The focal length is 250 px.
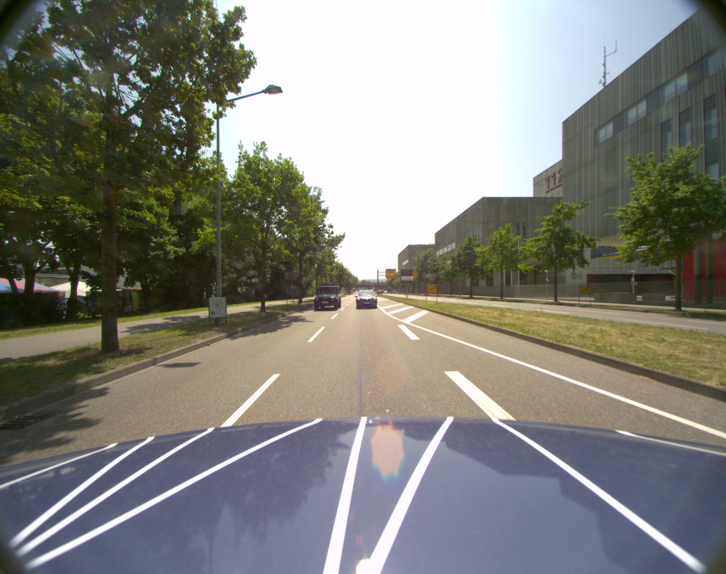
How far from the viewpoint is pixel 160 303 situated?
25.1 m

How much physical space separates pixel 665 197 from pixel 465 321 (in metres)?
16.8

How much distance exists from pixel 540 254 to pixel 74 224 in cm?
3579

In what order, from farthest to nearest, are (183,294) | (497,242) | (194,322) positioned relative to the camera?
(497,242) > (183,294) > (194,322)

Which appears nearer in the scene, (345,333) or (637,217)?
(345,333)

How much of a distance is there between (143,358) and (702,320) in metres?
23.7

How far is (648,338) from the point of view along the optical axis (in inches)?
270

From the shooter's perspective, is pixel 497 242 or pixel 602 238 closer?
pixel 602 238

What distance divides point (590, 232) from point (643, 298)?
30.7 feet

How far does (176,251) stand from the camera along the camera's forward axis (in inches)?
682

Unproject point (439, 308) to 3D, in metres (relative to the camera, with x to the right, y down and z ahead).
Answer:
(4.91, 1.23, 16.75)

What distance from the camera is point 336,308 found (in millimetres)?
19509

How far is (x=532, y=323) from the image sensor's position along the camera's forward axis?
31.5 feet

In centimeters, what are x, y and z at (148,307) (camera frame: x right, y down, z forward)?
(-1890, 150, 2233)

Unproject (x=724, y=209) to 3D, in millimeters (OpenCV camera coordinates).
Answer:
(18974, -4245, 13440)

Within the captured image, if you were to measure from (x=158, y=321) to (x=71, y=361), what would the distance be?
7745 millimetres

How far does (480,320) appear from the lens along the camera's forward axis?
11.0 metres

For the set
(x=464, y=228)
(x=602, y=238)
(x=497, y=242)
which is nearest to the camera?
(x=602, y=238)

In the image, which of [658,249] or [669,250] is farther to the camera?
[658,249]

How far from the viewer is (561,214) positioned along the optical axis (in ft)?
84.7

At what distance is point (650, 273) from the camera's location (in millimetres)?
55900

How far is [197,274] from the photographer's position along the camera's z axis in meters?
24.9

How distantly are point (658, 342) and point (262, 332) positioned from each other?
1210 centimetres
